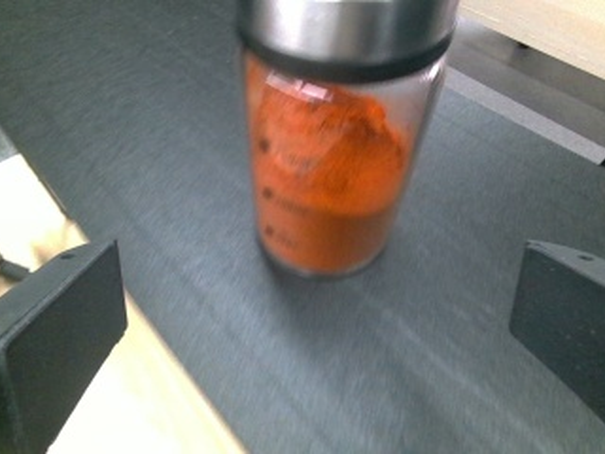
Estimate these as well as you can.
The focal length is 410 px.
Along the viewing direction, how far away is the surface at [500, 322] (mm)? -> 155 millimetres
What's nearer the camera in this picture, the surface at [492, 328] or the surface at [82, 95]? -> The surface at [492, 328]
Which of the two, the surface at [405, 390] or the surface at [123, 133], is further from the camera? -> The surface at [123, 133]
